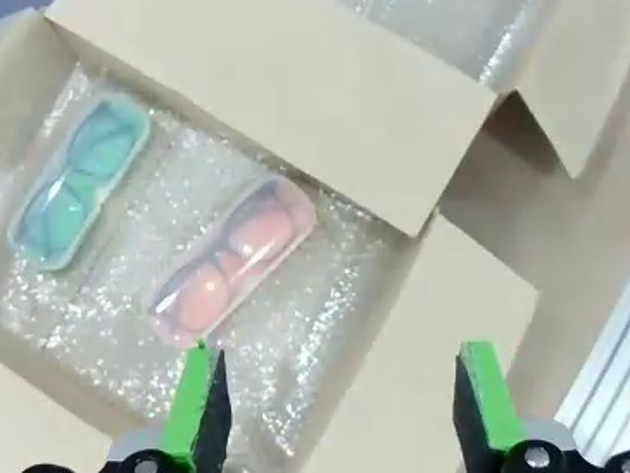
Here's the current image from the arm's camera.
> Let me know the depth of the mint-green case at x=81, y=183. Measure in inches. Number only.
20.8
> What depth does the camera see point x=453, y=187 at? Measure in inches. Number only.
21.2
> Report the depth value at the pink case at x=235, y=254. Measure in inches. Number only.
20.6
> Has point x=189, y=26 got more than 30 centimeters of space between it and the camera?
Yes.
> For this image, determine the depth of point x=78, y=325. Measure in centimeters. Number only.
51.0
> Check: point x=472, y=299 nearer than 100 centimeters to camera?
Yes.
